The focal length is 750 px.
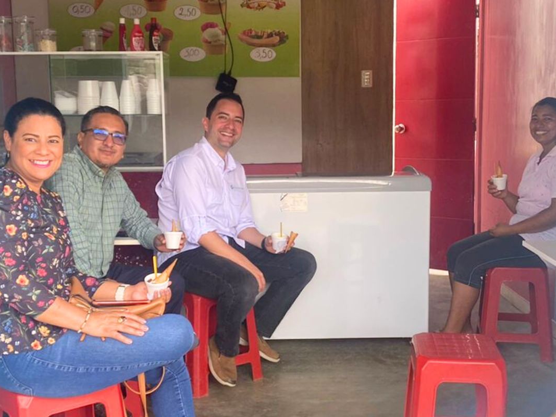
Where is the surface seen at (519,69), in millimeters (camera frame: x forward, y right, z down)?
(4657, 1492, -860)

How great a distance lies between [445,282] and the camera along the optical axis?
532 centimetres

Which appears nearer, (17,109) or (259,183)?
(17,109)

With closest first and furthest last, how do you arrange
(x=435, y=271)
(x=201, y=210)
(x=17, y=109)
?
(x=17, y=109), (x=201, y=210), (x=435, y=271)

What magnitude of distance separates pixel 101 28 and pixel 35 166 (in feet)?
11.4

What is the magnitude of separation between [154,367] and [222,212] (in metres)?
1.38

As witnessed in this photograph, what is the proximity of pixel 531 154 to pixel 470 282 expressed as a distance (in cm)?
105

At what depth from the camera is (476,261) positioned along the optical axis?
12.1ft

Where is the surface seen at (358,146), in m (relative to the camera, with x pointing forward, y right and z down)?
(5.26, 0.56, -0.43)

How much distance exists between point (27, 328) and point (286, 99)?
3.71 meters

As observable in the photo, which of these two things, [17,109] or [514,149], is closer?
[17,109]

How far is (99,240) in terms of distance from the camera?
2.82m

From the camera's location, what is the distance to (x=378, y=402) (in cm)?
313

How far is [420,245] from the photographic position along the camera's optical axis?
3.75 metres

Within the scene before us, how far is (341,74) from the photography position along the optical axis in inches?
202

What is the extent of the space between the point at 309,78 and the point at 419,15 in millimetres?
974

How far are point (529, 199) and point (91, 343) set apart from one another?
2.49 meters

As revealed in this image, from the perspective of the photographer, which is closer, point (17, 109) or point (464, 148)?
point (17, 109)

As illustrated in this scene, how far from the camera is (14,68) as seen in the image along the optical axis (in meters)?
3.83

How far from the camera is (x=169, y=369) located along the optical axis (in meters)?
2.37

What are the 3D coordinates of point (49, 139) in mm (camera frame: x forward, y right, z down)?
(2163, -660, -200)

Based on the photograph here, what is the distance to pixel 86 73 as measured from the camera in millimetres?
3521

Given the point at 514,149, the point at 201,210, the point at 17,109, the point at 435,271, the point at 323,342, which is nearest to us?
the point at 17,109
